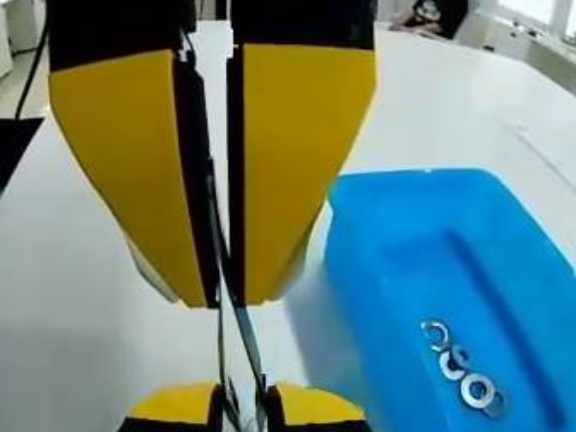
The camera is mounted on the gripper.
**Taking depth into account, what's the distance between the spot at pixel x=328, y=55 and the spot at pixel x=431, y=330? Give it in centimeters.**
Around 16.9 centimeters, point to point.

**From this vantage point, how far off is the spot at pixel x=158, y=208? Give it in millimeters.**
It's about 57 millimeters away.

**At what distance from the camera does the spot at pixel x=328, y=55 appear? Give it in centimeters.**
That's 5.1 centimeters.

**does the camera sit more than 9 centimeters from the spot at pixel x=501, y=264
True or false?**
true

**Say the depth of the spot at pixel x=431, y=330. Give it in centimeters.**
Approximately 17.8 centimeters.

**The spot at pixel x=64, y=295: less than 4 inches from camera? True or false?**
false

